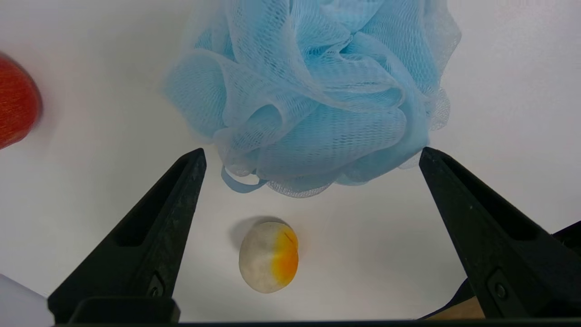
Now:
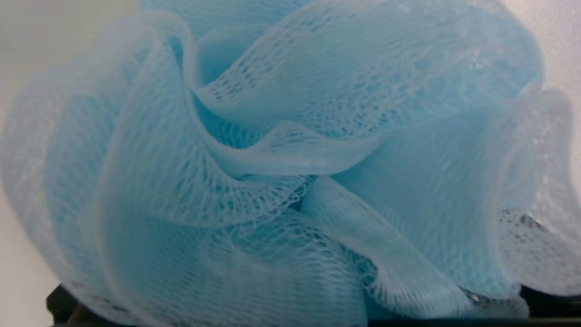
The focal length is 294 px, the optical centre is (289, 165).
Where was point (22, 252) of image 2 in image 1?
[114, 153]
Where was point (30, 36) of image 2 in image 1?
out of view
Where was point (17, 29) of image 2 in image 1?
out of view
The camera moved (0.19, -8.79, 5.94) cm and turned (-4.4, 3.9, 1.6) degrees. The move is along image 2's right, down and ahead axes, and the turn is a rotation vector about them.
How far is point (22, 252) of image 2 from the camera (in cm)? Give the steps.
In image 1: (114, 153)
Lens distortion: small
With the camera's turn undone = (114, 153) rotated by (4.4, -3.9, -1.6) degrees = (84, 135)
Parallax in y = 135 − 252 = -117 px
Pixels from centre = 135 − 165 = -30 px
Depth = (focal length × move down − pixels from centre × move ahead) ÷ parallax = (294 × (-8.79) − (-30) × 5.94) ÷ (-117) = (-2584.26 − (-178.2)) ÷ (-117) = -2406.06 ÷ (-117) = 20.6 cm
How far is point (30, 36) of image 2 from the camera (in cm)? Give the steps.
In image 1: out of view, so can't triangulate
Depth by eye ≈ 12.2 cm
